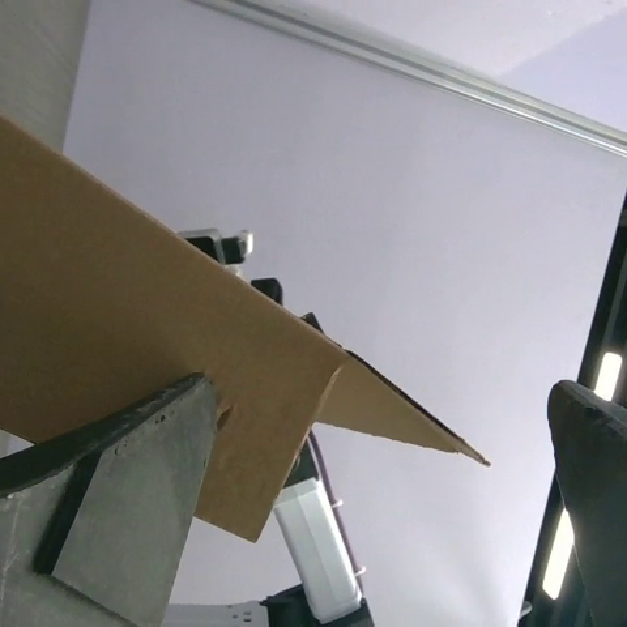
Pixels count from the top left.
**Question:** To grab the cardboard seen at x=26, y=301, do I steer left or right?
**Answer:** Pretty sure it's left.

